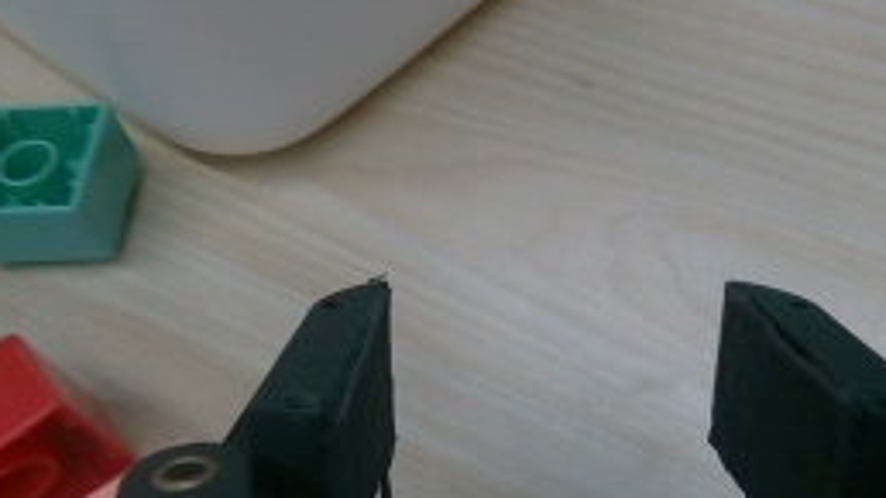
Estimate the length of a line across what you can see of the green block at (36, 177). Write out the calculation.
Physical span: about 3.6 cm
Endpoints: (36, 108), (36, 262)
Span in the image = 262 - 108 = 154 px
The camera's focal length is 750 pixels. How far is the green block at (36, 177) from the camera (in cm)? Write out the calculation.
Distance from the camera = focal length * physical span / span in the image = 750 * 3.6 / 154 = 17.5 cm
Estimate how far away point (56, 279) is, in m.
0.172
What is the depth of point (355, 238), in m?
0.177
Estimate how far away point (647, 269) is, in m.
0.171
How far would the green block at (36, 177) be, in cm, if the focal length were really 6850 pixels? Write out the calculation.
Distance from the camera = focal length * physical span / span in the image = 6850 * 3.6 / 154 = 160.1 cm
